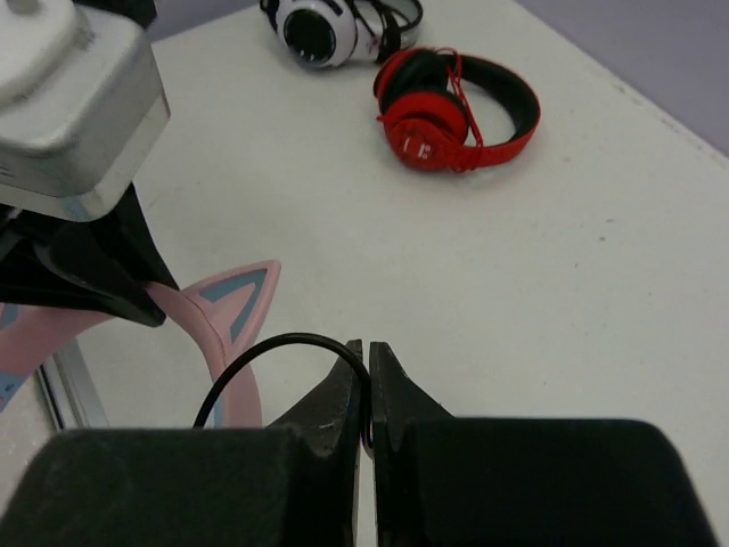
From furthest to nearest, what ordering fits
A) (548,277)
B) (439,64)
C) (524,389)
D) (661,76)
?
(661,76) > (439,64) > (548,277) > (524,389)

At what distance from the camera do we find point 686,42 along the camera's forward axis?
1.622 ft

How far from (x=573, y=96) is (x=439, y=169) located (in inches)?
8.45

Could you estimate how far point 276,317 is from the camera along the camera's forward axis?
0.417 metres

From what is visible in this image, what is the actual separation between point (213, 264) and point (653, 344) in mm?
422

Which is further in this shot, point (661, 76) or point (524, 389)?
point (661, 76)

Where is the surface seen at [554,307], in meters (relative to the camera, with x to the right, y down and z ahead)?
(0.174, 0.029, 0.423)

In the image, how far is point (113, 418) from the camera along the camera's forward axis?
0.374 metres

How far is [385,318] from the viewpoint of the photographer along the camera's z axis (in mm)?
417

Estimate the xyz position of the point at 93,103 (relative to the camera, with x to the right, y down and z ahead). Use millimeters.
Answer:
(-53, -33, 85)

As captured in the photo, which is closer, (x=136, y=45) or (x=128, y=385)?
(x=136, y=45)

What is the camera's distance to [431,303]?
424 millimetres

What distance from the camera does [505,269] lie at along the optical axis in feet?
1.449

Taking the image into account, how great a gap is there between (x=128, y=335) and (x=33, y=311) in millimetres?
187

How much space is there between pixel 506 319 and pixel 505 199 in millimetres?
140

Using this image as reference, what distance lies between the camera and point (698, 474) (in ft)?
1.166

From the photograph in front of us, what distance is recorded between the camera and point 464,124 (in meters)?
0.449
